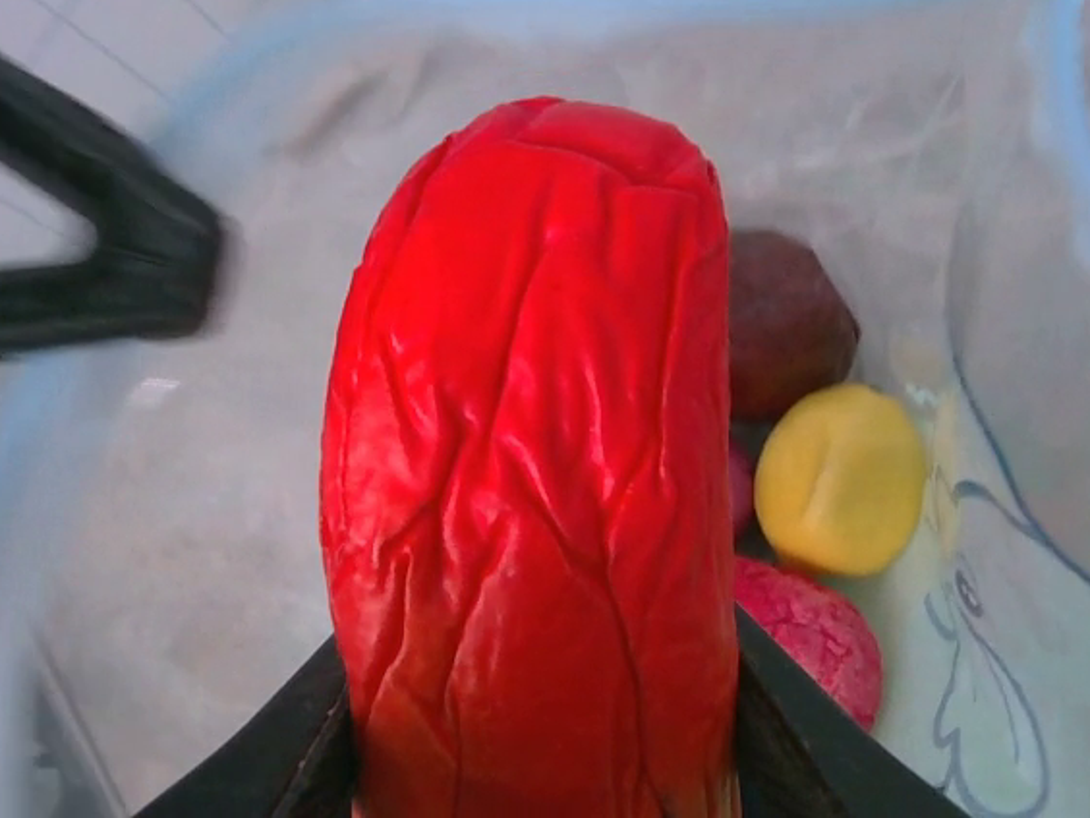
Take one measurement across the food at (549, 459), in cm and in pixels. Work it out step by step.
True size ≈ 3.9 cm
Opposite edges: (324, 465), (727, 455)
Size in the image = sqrt((727 - 324)^2 + (465 - 455)^2) = 403 px
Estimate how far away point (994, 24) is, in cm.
34.6
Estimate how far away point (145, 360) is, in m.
0.53
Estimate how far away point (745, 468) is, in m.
0.27
